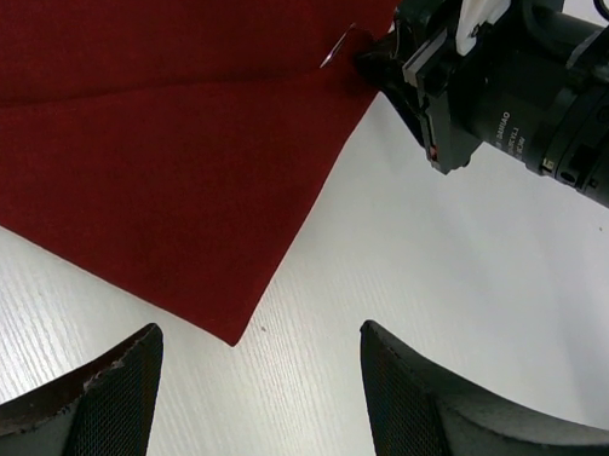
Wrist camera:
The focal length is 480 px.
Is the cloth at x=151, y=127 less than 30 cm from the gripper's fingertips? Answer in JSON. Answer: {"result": true}
